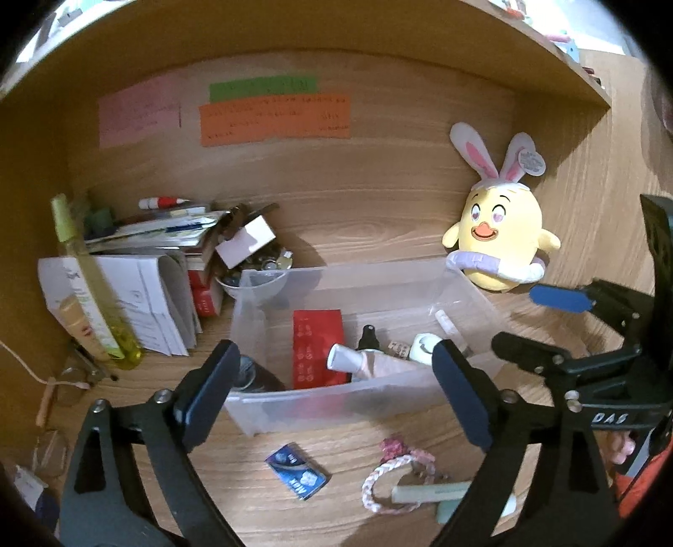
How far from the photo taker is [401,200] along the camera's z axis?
0.400m

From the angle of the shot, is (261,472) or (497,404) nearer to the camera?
(497,404)

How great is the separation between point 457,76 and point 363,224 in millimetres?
306

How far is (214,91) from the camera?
0.253 m

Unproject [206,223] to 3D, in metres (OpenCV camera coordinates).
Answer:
(-0.141, -0.053, 0.253)

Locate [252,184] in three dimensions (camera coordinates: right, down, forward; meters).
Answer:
(-0.118, -0.124, 0.336)

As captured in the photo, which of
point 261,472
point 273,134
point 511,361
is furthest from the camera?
point 273,134

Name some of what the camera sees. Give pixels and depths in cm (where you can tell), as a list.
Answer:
- white tape roll (423, 347): 25.7 cm
- black spray bottle (368, 337): 26.1 cm
- yellow-green spray bottle (97, 295)
- red packet (318, 349): 25.9 cm
- blue staple box (299, 471): 16.1 cm
- clear plastic bin (295, 404)

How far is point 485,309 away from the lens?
24.3cm

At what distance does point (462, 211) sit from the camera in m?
0.434

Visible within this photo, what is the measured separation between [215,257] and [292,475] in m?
0.267

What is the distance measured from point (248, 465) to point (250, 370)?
0.103 m

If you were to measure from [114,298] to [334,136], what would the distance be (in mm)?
351

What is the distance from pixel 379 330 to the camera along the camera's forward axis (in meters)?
0.313

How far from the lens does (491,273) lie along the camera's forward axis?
31.5 centimetres

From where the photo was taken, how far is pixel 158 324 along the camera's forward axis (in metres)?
0.230

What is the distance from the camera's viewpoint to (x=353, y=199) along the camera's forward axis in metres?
0.383

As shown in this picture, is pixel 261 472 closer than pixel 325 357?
Yes
